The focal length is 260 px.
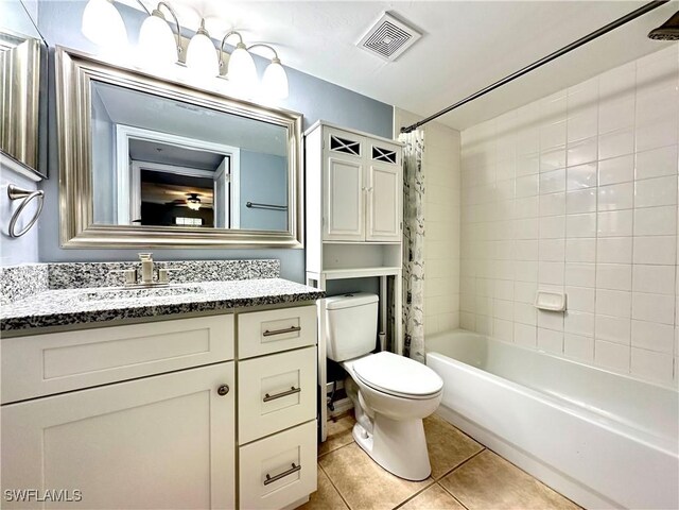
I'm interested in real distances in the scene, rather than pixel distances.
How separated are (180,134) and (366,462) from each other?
6.10ft

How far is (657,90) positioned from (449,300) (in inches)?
66.6

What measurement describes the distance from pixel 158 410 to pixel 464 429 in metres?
1.59

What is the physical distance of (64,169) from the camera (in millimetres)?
1045

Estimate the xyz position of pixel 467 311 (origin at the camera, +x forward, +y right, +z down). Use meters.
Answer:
(2.28, 1.11, 0.49)

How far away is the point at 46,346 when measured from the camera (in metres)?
0.65

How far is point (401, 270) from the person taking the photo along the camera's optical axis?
1.78 metres

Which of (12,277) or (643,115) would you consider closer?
(12,277)

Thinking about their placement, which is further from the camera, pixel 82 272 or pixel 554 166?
pixel 554 166

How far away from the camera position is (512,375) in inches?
75.0

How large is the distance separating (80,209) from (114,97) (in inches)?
20.0

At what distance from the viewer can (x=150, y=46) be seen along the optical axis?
1.10 m

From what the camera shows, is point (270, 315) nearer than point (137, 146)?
Yes

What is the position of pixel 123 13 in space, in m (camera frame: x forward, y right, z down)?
(1.14, -0.94, -1.05)

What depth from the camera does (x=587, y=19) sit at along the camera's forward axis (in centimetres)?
119

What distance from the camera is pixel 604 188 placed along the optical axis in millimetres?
1542

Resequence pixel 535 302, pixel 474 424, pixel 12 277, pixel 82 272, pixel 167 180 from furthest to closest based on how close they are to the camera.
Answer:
pixel 535 302, pixel 474 424, pixel 167 180, pixel 82 272, pixel 12 277

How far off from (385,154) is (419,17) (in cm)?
66

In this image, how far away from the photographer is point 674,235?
4.35ft

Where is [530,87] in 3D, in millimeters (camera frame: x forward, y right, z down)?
(1690, 1229, -1073)

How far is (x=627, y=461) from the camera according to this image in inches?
38.7

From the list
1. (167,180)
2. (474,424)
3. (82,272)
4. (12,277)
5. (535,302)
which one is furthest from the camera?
(535,302)

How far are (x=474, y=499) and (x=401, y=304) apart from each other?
39.0 inches
